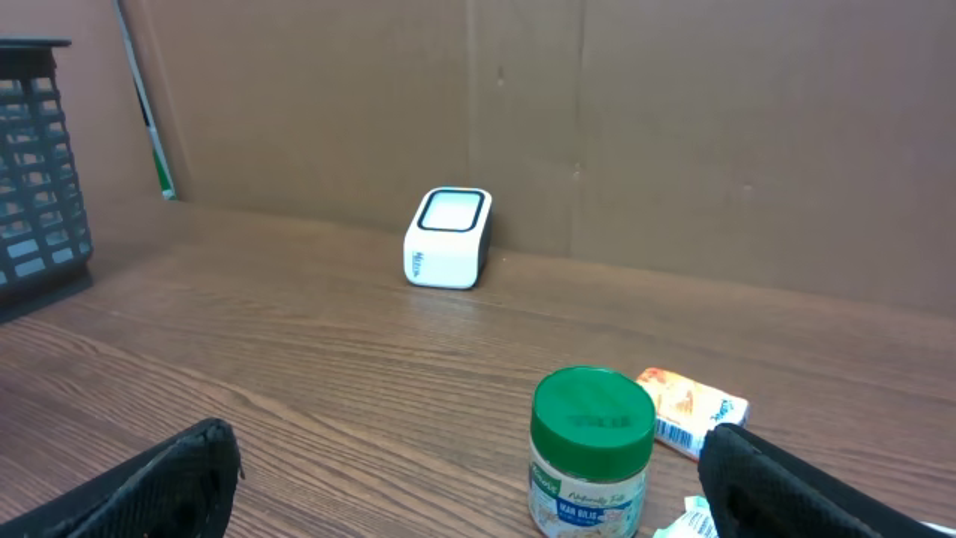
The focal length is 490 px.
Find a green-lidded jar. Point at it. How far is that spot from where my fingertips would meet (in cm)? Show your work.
Where the fingertips would meet: at (472, 445), depth ≈ 9.5 cm
Green-lidded jar: at (592, 408), depth ≈ 25.8 cm
Ahead = object depth − fingertip depth = 25.8 − 9.5 = 16.3 cm
Right of the fingertips ≈ 6.3 cm
Down from the fingertips ≈ 4.1 cm
Straight-line distance = √(ahead² + right² + down²) = √(16.3² + 6.3² + 4.1²) = 17.9 cm
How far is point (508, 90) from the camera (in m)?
0.596
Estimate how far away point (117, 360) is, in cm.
45.2
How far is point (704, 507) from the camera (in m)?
0.273
